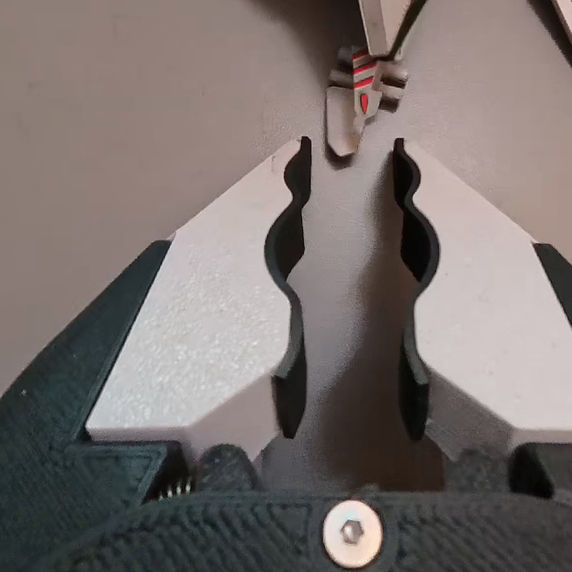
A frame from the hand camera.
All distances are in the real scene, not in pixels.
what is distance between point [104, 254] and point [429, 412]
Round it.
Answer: 11 cm
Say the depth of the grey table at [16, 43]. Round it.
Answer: 16 cm
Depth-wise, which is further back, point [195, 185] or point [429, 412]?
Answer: point [195, 185]
